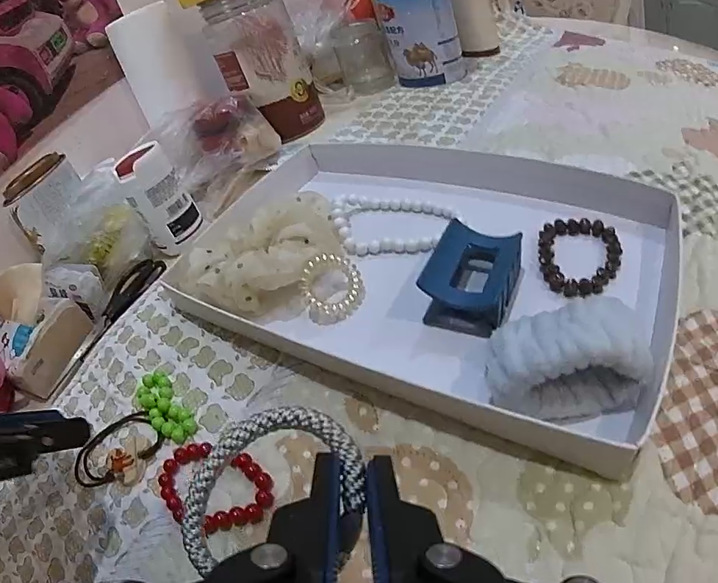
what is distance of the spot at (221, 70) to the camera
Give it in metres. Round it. 0.50 m, roughly.
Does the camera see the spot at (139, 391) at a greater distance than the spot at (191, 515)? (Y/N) Y
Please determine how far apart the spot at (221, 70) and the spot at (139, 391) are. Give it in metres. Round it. I get 0.42 m.
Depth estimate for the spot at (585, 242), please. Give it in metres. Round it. 0.28 m.
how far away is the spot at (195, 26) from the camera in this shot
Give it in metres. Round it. 0.48 m, roughly.
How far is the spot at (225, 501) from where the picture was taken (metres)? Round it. Approximately 0.22 m.
